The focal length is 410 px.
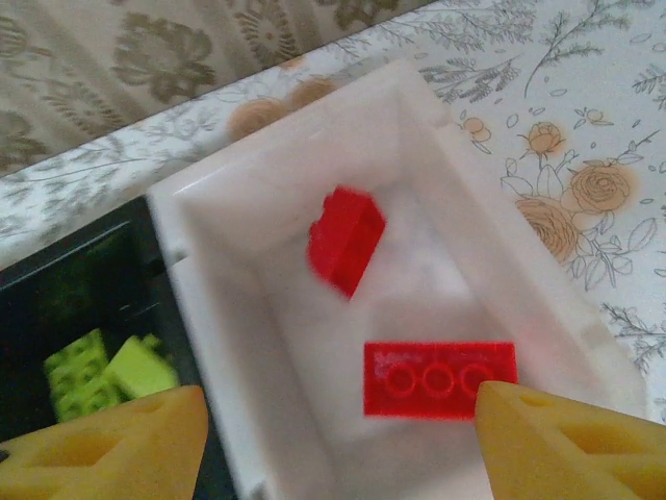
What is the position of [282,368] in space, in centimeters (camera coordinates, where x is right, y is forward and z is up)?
(-2.5, 18.9, -5.5)

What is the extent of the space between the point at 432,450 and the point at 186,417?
138mm

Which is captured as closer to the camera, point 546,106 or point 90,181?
point 546,106

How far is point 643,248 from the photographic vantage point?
19.5 cm

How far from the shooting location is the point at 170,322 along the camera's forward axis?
0.148m

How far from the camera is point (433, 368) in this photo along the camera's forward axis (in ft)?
0.571

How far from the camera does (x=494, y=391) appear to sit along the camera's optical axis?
0.274 feet

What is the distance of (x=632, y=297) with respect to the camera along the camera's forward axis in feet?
0.623

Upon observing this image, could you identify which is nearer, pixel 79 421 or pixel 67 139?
pixel 79 421

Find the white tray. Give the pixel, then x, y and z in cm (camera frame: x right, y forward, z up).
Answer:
[302,109], at (-1.4, 16.6, 5.7)

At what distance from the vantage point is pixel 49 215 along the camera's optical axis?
27.8 centimetres

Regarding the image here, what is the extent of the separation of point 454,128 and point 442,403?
111 mm

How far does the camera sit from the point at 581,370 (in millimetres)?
125

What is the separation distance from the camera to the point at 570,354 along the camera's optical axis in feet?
0.418

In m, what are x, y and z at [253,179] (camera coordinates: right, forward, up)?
(-0.035, 0.174, 0.030)

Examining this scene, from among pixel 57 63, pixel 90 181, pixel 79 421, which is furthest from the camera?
pixel 90 181

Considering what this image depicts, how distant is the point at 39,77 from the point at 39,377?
0.186 metres

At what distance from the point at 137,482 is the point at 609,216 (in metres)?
0.226
